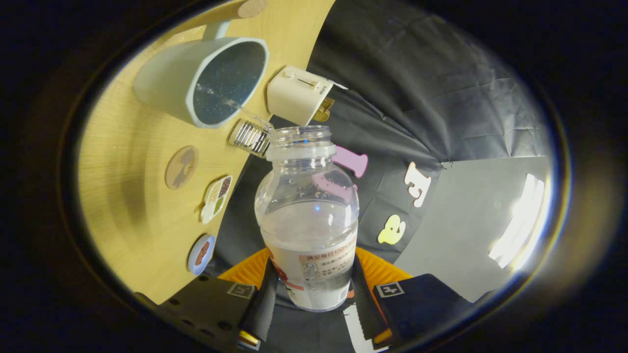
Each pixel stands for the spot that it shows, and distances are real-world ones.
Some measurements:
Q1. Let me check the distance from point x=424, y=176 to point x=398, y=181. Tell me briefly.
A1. Roughly 31.8 cm.

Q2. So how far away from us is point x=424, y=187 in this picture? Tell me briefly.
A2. About 109.6 cm.

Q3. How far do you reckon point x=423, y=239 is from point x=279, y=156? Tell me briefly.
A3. Estimated: 151.1 cm.

